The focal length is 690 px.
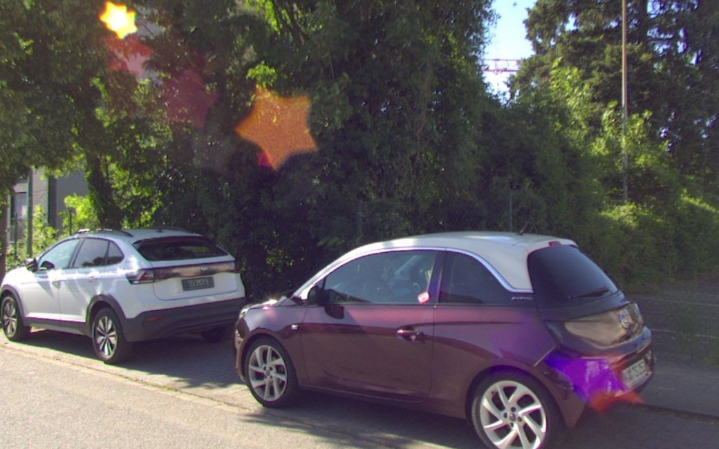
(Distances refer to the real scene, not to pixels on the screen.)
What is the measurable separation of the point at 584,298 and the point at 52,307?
22.2 ft

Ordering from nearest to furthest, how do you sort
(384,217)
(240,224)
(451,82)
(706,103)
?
(384,217) → (240,224) → (451,82) → (706,103)

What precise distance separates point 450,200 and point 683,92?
18420 millimetres

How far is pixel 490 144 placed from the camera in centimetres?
1562

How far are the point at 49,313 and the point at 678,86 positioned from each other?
2579cm

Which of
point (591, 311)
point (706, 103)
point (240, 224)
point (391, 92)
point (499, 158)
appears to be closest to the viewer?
point (591, 311)

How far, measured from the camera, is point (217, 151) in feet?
41.0

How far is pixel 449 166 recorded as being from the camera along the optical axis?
13.4 metres

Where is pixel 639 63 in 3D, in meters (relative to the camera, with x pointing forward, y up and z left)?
(26.85, 6.04, -10.82)

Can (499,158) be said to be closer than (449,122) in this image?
No

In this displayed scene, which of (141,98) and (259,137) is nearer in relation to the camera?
(141,98)

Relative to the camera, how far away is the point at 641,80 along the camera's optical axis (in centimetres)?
2703

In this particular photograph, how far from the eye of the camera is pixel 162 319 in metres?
7.58

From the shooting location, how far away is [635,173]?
843 inches

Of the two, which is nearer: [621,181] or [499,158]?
[499,158]

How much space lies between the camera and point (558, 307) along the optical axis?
4.55 meters

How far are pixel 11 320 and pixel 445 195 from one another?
7753 mm

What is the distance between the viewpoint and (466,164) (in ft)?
44.2

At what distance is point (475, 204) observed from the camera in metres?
14.1

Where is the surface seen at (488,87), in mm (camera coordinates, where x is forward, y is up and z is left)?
(13450, 2600, -2499)

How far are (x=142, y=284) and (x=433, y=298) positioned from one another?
13.1ft

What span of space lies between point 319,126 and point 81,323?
13.0 feet

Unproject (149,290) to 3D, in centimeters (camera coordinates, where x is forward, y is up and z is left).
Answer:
(762, -72, 233)
